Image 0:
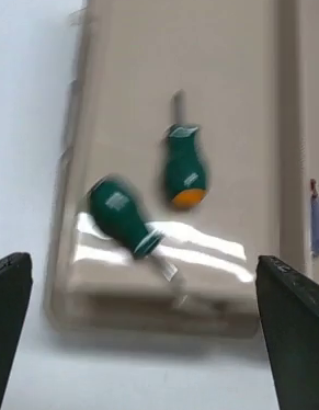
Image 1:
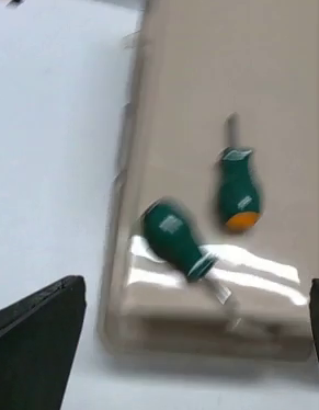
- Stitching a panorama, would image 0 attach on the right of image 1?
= yes
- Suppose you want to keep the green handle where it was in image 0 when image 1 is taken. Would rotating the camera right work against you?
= no
